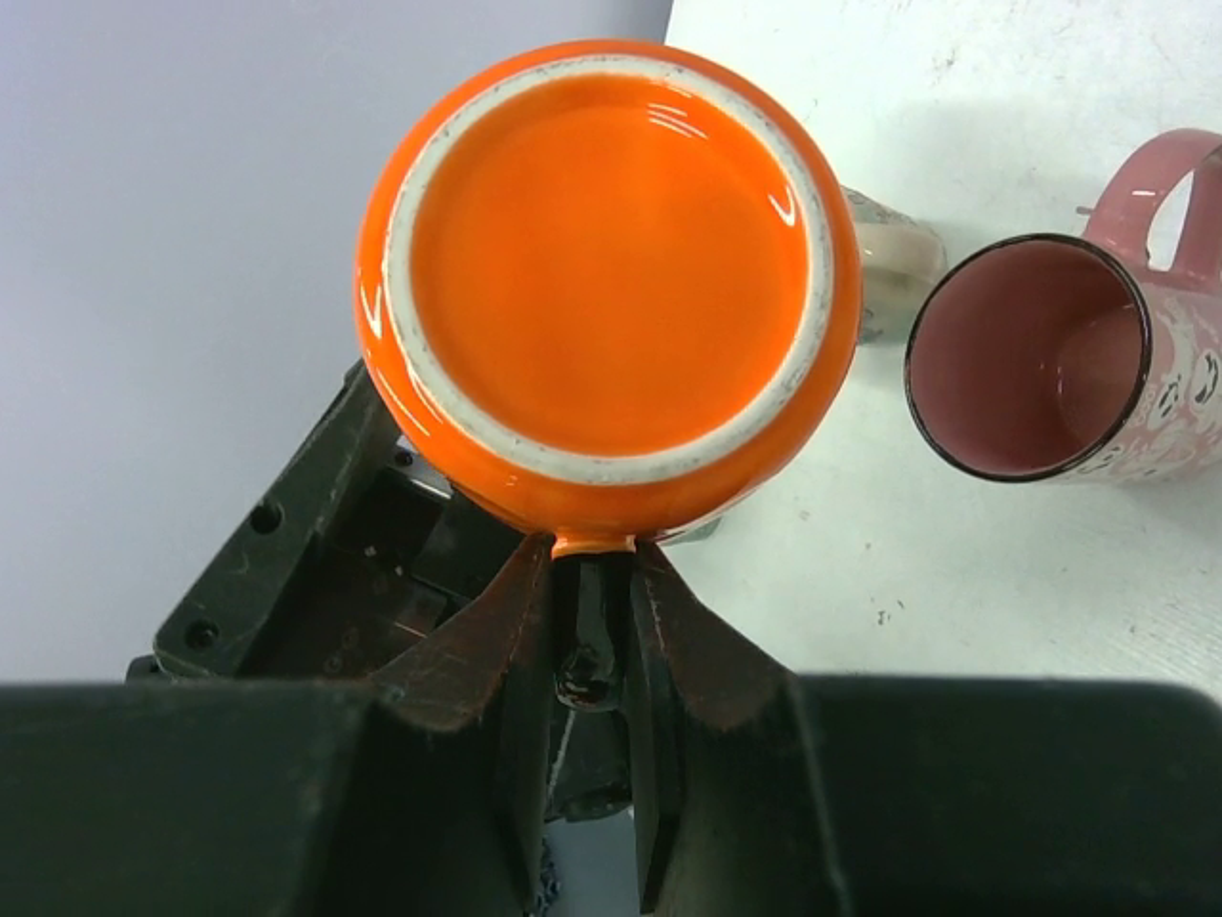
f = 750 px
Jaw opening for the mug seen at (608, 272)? Roughly 8 cm.
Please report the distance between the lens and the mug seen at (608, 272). Roughly 12 cm.
